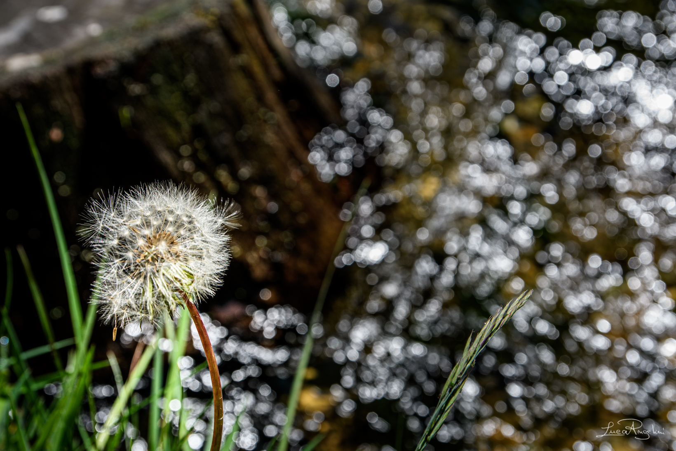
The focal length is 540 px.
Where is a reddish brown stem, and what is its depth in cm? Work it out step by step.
Pixel: (212, 372)
Edge pixels: (184, 295), (219, 449)
Size in the image = sqrt((219 - 184)**2 + (449 - 295)**2) = 158 px
True size ~ 4.0 cm
Distance = focal length * true size / size in the image = 540 * 4.0 / 158 = 13.7 cm
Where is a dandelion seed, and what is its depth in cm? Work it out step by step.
Pixel: (156, 250)
Edge pixels: (94, 290), (232, 204)
Size in the image = sqrt((232 - 94)**2 + (290 - 204)**2) = 163 px
True size ~ 4.6 cm
Distance = focal length * true size / size in the image = 540 * 4.6 / 163 = 15.2 cm
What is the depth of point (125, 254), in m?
0.150
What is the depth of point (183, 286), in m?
0.139
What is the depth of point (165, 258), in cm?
14.5
